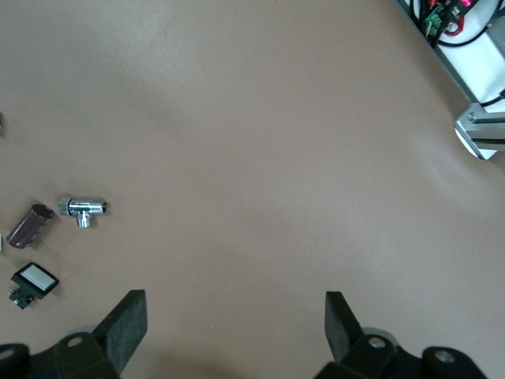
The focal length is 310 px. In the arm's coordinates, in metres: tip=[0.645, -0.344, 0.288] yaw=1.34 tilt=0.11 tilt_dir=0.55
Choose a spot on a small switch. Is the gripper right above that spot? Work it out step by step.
Small switch: pixel (34, 279)
Going straight down, the gripper lands at: (232, 202)
Gap right in the picture ≈ -0.285 m
Gap up in the picture ≈ -0.099 m
Picture right, in the arm's axes = (cos(yaw), sin(yaw)) = (cos(1.34), sin(1.34)) = (0.229, 0.973)
Picture up, in the arm's axes = (-sin(yaw), cos(yaw)) = (-0.973, 0.229)
Move = gap right × picture right + gap up × picture up = -0.285 × (0.229, 0.973) + (-0.099) × (-0.973, 0.229) = (0.031, -0.300) m
Target = tip + move = (0.645, -0.344) + (0.031, -0.300) = (0.676, -0.644) m
Distance to move = √(0.031² + (-0.300)²) = 0.302 m
Lined up (within 0.02 m)? 0.302 ≥ 0.02, so no
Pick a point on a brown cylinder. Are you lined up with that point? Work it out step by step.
Brown cylinder: pixel (31, 225)
Going straight down, the gripper lands at: (232, 202)
Gap right in the picture ≈ -0.277 m
Gap up in the picture ≈ -0.019 m
Picture right, in the arm's axes = (cos(yaw), sin(yaw)) = (cos(1.34), sin(1.34)) = (0.229, 0.973)
Picture up, in the arm's axes = (-sin(yaw), cos(yaw)) = (-0.973, 0.229)
Move = gap right × picture right + gap up × picture up = -0.277 × (0.229, 0.973) + (-0.019) × (-0.973, 0.229) = (-0.045, -0.274) m
Target = tip + move = (0.645, -0.344) + (-0.045, -0.274) = (0.600, -0.618) m
Distance to move = √((-0.045)² + (-0.274)²) = 0.278 m
Lined up (within 0.02 m)? 0.278 ≥ 0.02, so no
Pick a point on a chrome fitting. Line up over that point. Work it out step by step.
Chrome fitting: pixel (83, 208)
Going straight down, the gripper lands at: (232, 202)
Gap right in the picture ≈ -0.207 m
Gap up in the picture ≈ 0.002 m
Picture right, in the arm's axes = (cos(yaw), sin(yaw)) = (cos(1.34), sin(1.34)) = (0.229, 0.973)
Picture up, in the arm's axes = (-sin(yaw), cos(yaw)) = (-0.973, 0.229)
Move = gap right × picture right + gap up × picture up = -0.207 × (0.229, 0.973) + 0.002 × (-0.973, 0.229) = (-0.049, -0.201) m
Target = tip + move = (0.645, -0.344) + (-0.049, -0.201) = (0.596, -0.545) m
Distance to move = √((-0.049)² + (-0.201)²) = 0.207 m
Lined up before the move (within 0.02 m)? 0.207 ≥ 0.02, so no
